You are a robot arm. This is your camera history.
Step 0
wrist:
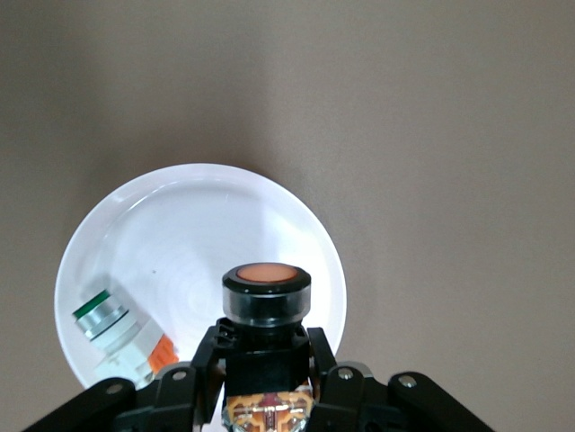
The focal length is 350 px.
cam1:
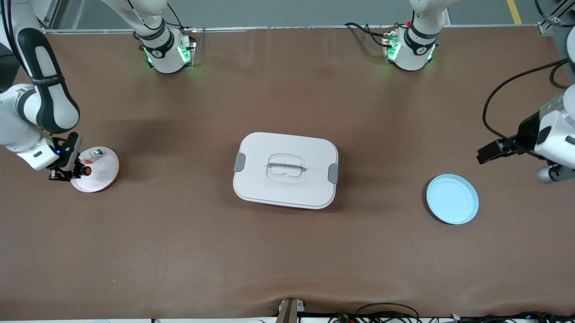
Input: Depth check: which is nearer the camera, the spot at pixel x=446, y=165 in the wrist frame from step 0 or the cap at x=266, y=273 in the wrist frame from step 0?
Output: The cap at x=266, y=273 in the wrist frame from step 0.
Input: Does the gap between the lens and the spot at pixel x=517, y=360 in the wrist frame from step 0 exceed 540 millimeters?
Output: No.
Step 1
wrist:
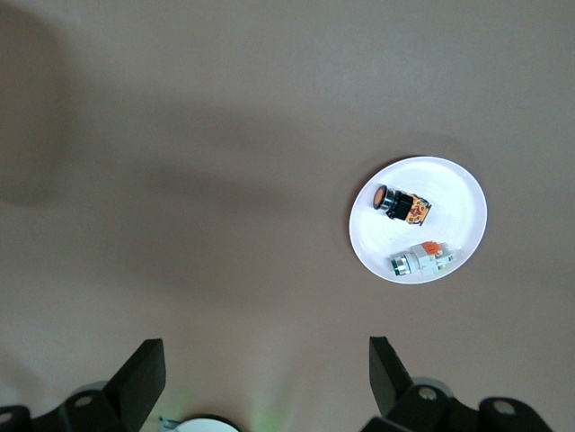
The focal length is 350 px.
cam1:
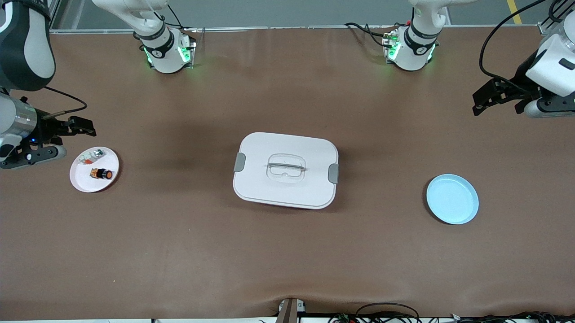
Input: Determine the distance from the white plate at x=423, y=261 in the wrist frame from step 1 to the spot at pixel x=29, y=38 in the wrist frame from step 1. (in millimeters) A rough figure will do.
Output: 575 millimeters.
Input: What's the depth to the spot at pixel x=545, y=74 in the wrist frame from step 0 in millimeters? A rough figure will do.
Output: 244 millimeters.
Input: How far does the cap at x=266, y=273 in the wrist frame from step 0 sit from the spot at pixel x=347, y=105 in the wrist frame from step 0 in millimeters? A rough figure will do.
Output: 143 millimeters.
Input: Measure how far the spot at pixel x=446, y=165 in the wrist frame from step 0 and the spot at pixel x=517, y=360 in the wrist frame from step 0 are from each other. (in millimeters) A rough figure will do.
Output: 162 millimeters.
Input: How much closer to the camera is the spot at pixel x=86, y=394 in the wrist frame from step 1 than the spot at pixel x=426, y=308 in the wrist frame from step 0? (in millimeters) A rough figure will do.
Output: 149 millimeters.
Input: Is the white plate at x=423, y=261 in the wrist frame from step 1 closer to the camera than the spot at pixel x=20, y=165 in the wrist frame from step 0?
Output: No.
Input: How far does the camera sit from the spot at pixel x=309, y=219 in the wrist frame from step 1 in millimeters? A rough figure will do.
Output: 492 millimeters.
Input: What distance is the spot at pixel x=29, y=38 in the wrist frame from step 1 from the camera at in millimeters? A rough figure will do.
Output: 425 millimeters.
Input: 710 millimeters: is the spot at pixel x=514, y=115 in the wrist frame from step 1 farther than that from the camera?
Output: No.
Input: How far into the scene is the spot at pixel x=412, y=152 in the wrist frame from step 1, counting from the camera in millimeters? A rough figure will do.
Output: 455 millimeters.
